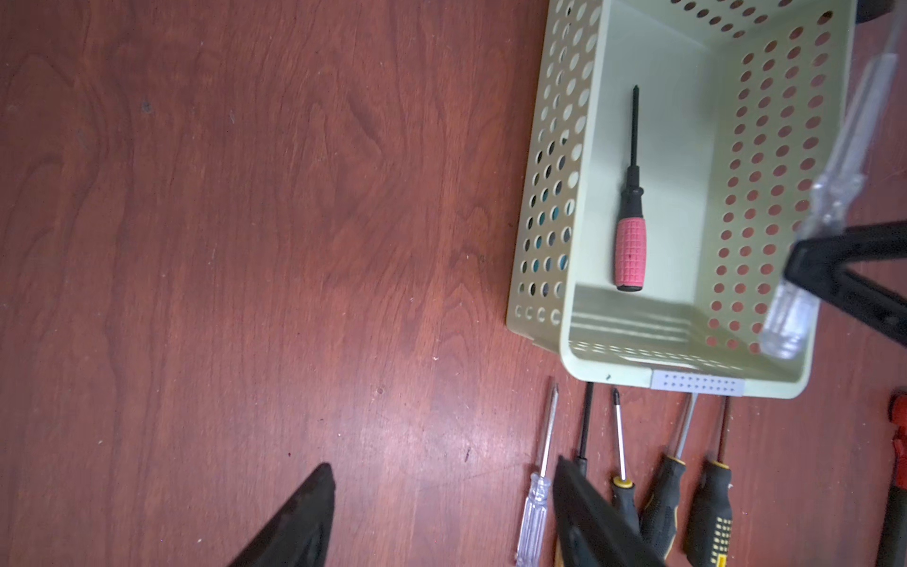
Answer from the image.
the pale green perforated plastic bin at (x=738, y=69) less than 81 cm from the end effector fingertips Yes.
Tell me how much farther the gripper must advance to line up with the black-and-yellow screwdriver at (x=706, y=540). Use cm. Roughly 9.7 cm.
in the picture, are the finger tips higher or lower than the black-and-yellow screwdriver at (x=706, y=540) Higher.
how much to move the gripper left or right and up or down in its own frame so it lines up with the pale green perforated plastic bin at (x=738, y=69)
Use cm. Right: 26.3 cm / up: 12.3 cm.
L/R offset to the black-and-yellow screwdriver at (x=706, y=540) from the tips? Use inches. Right: 9.2 in.
